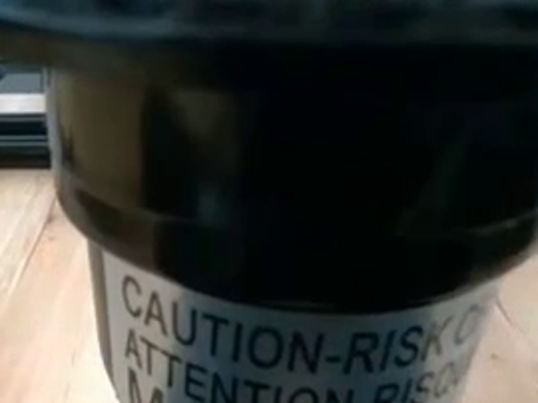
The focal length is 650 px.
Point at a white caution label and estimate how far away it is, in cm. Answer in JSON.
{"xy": [291, 398], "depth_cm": 6.1}
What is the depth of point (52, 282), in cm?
37.0
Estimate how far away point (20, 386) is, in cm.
30.2
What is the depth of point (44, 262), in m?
0.388
